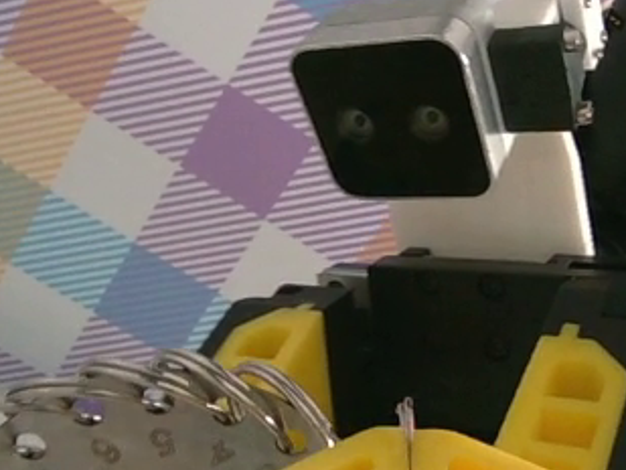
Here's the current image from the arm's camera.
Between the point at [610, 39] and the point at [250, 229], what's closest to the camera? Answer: the point at [610, 39]
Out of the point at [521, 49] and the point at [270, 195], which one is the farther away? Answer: the point at [270, 195]
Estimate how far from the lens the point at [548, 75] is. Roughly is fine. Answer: 16cm
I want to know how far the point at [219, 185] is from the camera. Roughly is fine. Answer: 71cm
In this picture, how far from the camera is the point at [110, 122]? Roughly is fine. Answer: 70cm
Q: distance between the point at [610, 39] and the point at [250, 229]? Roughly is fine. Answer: 52cm
